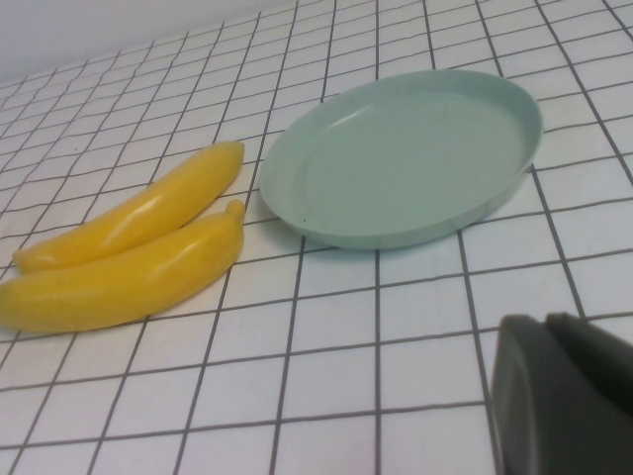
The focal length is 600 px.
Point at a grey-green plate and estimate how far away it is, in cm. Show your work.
Pixel: (403, 158)
Opposite edges: (268, 205), (540, 115)
Apparent span = √((540 − 268)² + (205 − 115)²) = 287 px
Actual span ≈ 18.2 cm
Depth = focal length × actual span / apparent span = 600 × 18.2 / 287 = 38.0 cm
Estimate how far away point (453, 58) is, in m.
0.50
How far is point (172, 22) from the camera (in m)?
0.74
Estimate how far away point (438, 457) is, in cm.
25.4
